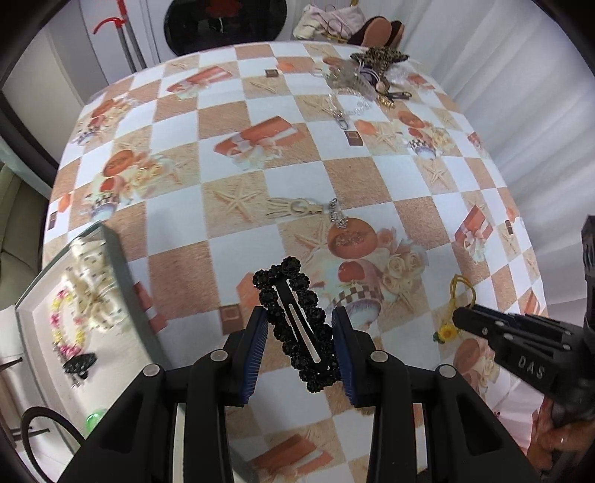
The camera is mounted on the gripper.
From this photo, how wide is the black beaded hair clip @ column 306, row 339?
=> Approximately 30mm
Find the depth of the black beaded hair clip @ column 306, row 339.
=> Approximately 118mm
